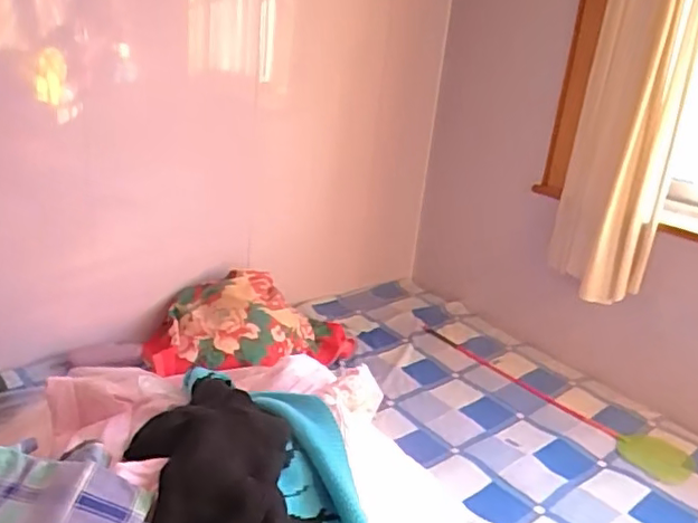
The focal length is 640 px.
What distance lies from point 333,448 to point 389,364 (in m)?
0.712

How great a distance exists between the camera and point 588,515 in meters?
1.162

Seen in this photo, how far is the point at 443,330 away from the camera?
1794mm

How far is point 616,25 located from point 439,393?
92.3 centimetres

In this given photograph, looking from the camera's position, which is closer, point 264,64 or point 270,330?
point 270,330

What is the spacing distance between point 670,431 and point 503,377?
1.213 feet

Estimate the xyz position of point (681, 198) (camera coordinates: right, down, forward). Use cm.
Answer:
(72.4, -13.7, 142.4)

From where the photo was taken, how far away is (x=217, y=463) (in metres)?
0.798

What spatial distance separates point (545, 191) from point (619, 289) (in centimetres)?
30.2

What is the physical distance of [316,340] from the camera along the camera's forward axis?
1.658m

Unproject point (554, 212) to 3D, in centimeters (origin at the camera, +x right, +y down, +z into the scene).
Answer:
(52.3, -12.4, 166.1)

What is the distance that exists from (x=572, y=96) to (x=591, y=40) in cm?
13.9

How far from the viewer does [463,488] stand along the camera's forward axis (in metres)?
1.182

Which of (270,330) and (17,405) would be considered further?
(270,330)

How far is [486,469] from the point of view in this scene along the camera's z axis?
124.6 cm

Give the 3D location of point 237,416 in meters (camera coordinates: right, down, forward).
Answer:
(-0.150, 0.209, 0.862)

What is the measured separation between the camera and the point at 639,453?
1.339m

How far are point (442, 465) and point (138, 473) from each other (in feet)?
2.163

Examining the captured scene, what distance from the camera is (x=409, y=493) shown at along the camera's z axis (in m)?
1.062

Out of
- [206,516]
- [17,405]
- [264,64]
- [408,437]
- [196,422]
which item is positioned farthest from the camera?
[264,64]

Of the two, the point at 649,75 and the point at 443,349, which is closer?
the point at 649,75

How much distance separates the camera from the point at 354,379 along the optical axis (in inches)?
41.27

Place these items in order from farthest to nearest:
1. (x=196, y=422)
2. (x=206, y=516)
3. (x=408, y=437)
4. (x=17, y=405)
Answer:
(x=408, y=437) > (x=17, y=405) > (x=196, y=422) > (x=206, y=516)
